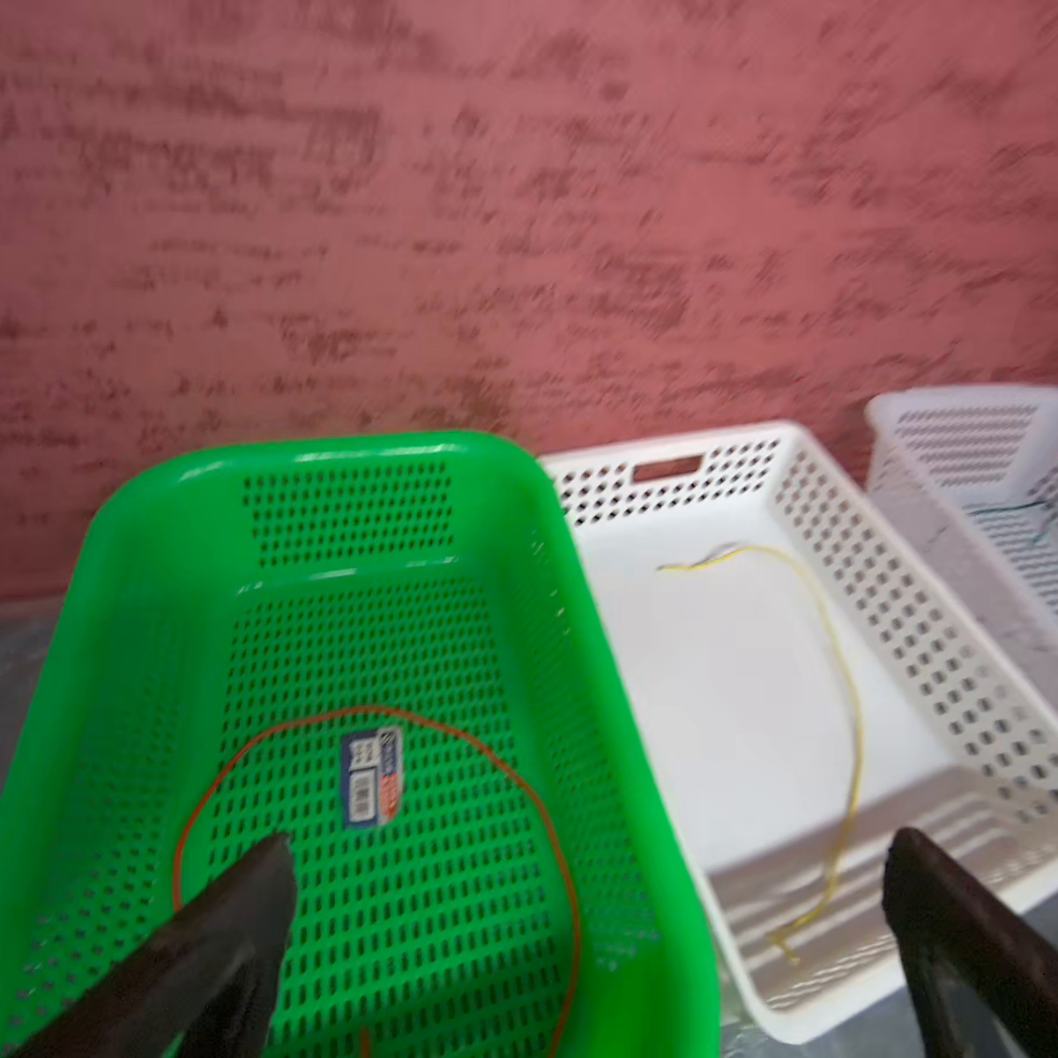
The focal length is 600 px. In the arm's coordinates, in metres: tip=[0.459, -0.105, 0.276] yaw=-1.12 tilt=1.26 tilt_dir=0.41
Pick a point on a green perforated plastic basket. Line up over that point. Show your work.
Green perforated plastic basket: pixel (336, 450)
Where the gripper would land: below the image
Error right in the image ≈ -0.147 m
Error up in the image ≈ 0.282 m
Image right, in the arm's axes = (cos(yaw), sin(yaw)) = (cos(-1.12), sin(-1.12)) = (0.436, -0.900)
Image up, in the arm's axes = (-sin(yaw), cos(yaw)) = (0.900, 0.436)
Move = error right · image right + error up · image up = -0.147 · (0.436, -0.900) + 0.282 · (0.900, 0.436) = (0.190, 0.255) m
New position = tip + move = (0.459, -0.105) + (0.190, 0.255) = (0.649, 0.150) m
Length of the move = √(0.190² + 0.255²) = 0.318 m
Already lined up (within 0.02 m)? 0.318 ≥ 0.02, so no
